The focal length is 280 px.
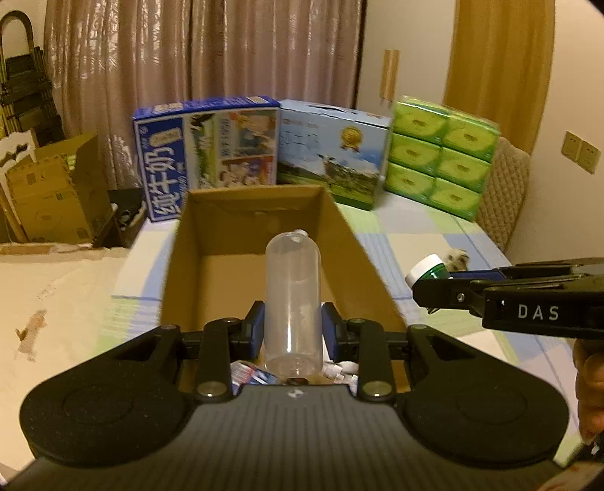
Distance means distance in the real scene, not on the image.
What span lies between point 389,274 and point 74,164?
3.488 feet

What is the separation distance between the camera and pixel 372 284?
0.960 feet

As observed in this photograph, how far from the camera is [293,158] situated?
2.071 ft

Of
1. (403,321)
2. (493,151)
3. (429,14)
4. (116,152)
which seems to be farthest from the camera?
(116,152)

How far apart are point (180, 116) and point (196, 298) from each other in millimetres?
310

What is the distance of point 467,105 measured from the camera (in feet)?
2.203

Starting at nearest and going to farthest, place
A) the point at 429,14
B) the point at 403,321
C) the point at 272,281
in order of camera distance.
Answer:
the point at 272,281 < the point at 403,321 < the point at 429,14

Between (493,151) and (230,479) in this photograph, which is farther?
(493,151)

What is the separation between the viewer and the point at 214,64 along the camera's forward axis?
46.81 inches

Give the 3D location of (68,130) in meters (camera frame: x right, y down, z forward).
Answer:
(-1.434, -0.694, 1.255)

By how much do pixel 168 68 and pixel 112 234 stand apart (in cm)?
90.9

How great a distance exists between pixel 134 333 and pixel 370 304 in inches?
12.46

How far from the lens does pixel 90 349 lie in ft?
1.797

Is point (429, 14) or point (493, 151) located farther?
point (429, 14)

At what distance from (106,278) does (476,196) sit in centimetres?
108.0

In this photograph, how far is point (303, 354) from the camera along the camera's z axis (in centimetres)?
12.2

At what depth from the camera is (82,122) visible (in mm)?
1234

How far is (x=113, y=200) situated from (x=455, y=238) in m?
1.640

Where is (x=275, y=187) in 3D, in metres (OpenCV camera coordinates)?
(-0.030, -0.078, 0.420)

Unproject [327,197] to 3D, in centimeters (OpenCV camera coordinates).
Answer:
(4.8, -6.4, 42.2)

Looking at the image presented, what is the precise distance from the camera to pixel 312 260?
0.160m

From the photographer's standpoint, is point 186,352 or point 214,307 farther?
point 214,307

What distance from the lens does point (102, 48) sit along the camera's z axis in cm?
100.8
